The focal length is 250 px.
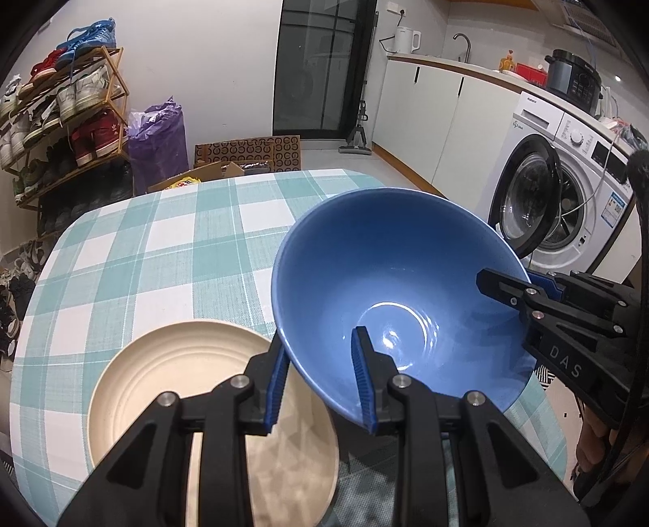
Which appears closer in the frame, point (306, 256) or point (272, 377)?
point (272, 377)

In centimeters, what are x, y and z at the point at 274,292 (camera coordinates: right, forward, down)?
(-2.3, 11.9, 1.1)

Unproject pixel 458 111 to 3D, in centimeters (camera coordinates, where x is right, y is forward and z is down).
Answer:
(72.9, 99.3, -85.2)

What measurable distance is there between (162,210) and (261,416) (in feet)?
1.33

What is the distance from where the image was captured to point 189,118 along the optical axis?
2.643 feet

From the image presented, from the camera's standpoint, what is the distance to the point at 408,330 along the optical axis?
18.5 cm

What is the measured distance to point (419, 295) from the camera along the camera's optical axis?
194 mm

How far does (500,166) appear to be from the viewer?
792 millimetres

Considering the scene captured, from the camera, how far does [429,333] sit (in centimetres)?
18.1

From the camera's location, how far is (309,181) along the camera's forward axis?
1.473 feet

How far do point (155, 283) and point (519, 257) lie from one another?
34.19 inches

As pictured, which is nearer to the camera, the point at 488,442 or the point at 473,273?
the point at 488,442

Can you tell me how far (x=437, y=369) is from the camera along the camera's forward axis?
0.514 feet

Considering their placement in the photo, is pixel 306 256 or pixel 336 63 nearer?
pixel 306 256

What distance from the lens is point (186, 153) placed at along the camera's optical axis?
83.4 centimetres

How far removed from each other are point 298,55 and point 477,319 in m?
1.84

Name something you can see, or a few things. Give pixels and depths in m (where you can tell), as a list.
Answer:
- cream plate [195,389]
- shoe rack [61,122]
- large blue bowl [390,284]: 0.199 m

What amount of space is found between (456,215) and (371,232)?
0.228ft
